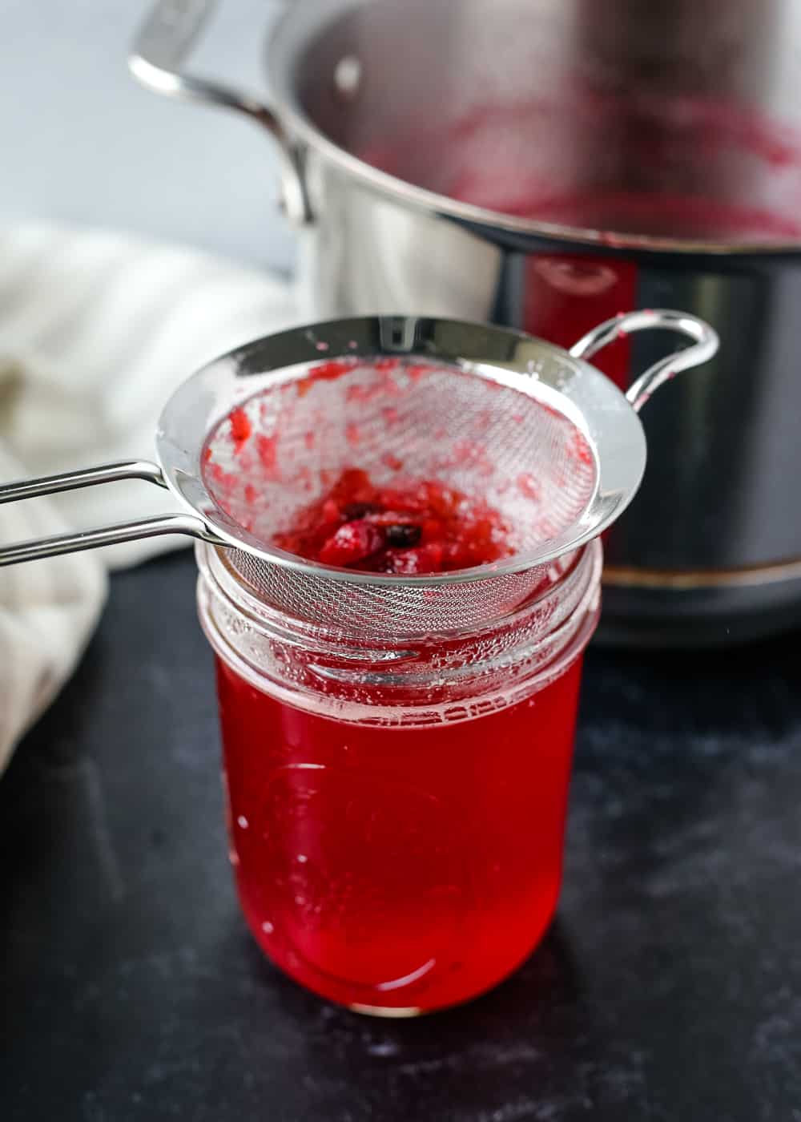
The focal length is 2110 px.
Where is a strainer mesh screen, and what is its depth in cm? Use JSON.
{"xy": [395, 454], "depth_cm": 49.5}
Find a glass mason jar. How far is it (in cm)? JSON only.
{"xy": [400, 788], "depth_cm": 45.4}
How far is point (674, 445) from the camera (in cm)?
51.7
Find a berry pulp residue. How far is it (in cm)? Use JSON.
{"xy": [396, 529], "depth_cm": 46.0}
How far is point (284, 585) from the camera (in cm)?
43.8
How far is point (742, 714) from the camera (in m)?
0.575
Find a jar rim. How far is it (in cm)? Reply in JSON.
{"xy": [319, 630], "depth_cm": 43.7}
